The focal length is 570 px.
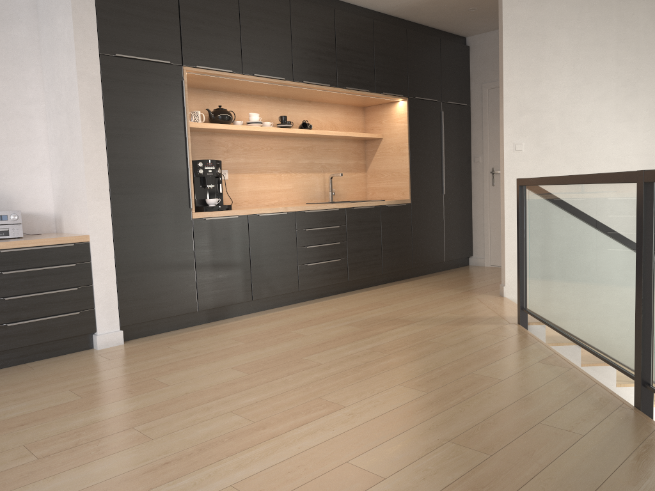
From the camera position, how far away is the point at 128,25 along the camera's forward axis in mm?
3754

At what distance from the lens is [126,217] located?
380cm

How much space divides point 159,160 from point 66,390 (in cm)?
170

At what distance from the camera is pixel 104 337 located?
3.71 m

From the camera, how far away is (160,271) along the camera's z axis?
3.99 meters

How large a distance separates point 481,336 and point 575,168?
1.99 m

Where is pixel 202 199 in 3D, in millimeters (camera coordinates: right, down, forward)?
(-963, -352, 4369)

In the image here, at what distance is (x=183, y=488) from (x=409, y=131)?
4.68 m

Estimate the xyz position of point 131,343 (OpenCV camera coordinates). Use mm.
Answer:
(-1317, 660, 3811)

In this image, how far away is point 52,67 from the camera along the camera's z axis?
3811 mm

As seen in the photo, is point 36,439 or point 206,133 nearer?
point 36,439

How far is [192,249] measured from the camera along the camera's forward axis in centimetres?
416

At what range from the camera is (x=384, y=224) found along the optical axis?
5675mm

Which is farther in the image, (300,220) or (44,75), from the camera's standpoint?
(300,220)

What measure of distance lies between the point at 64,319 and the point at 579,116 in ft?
13.8

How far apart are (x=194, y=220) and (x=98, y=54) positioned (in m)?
1.27

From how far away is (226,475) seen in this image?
1.97m

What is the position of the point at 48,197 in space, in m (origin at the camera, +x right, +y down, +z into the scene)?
(-1.97, -0.34, 4.01)

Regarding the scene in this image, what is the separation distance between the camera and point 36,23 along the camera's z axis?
391cm

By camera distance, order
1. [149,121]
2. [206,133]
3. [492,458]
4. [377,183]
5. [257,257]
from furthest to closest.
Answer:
[377,183]
[206,133]
[257,257]
[149,121]
[492,458]

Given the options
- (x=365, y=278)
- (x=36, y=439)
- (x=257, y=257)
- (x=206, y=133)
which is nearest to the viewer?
(x=36, y=439)

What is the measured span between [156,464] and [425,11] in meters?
4.99

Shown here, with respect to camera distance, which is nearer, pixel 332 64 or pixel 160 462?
pixel 160 462
